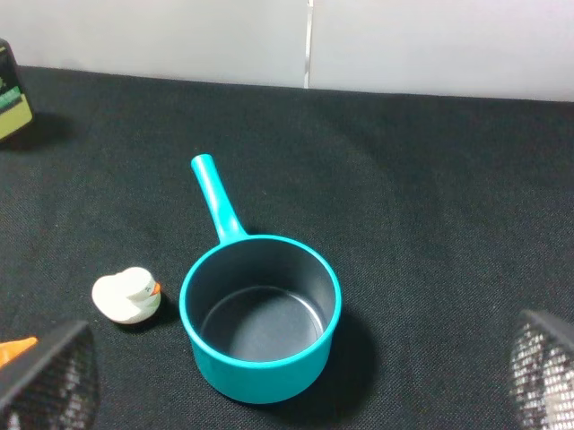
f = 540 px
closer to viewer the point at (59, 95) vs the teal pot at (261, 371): The teal pot at (261, 371)
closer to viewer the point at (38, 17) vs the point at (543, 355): The point at (543, 355)
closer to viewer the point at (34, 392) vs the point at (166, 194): The point at (34, 392)
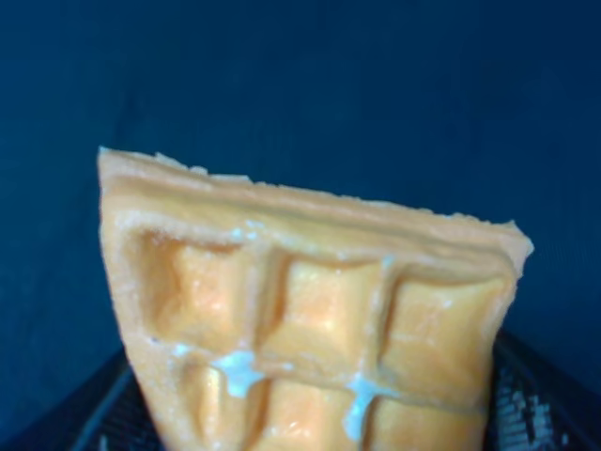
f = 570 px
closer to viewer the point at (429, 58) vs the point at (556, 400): The point at (556, 400)
